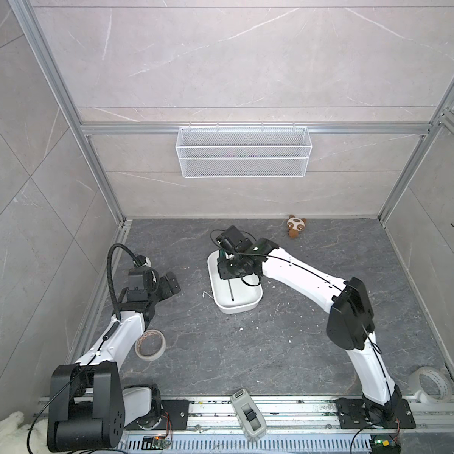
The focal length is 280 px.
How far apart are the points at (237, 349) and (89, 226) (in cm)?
69.5
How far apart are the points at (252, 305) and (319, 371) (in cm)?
27.8
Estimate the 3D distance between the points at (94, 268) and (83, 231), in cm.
16.9
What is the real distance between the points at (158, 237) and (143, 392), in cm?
65.6
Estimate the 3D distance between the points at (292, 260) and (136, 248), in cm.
74.4
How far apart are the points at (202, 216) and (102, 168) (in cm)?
44.9
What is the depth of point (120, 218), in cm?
122.9
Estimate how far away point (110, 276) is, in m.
0.64
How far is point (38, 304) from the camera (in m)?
0.77
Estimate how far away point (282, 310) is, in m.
0.95
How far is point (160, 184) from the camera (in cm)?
112.7
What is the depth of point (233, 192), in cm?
115.9
